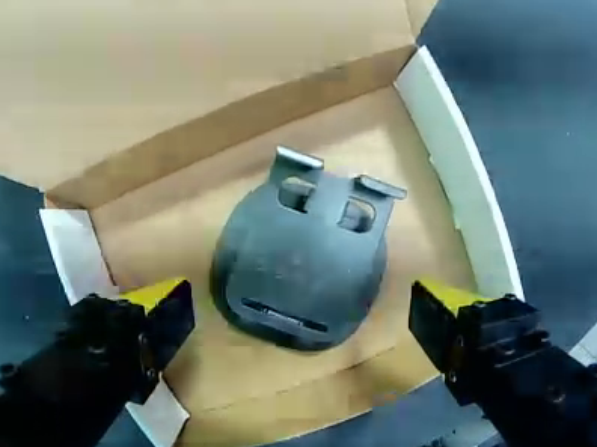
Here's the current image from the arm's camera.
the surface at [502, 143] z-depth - 0.159 meters.
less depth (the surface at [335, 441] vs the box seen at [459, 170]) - The box seen at [459, 170].
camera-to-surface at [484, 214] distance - 0.124 meters.
